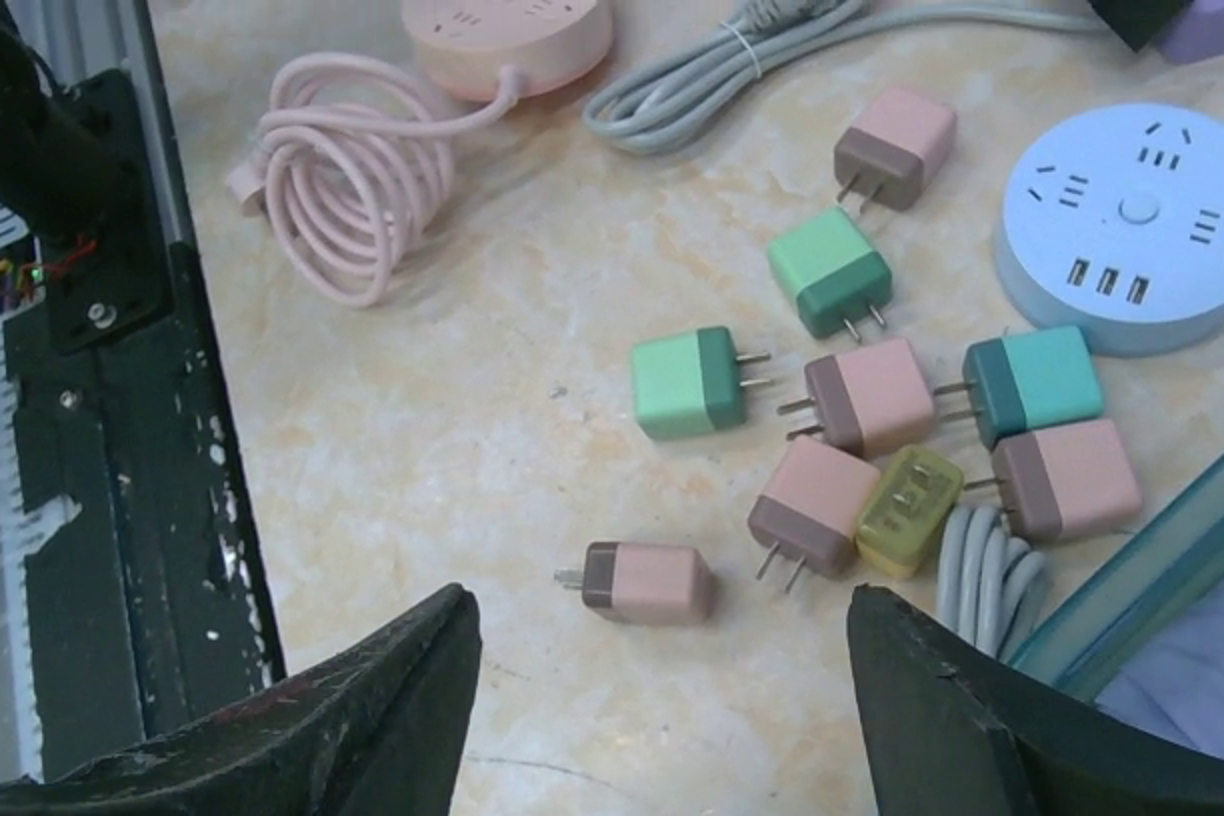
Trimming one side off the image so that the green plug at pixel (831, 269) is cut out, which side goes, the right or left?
Right
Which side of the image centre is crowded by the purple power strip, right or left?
Right
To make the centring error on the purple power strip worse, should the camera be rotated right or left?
Left
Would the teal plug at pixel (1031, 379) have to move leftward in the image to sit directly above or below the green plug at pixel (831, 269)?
Yes
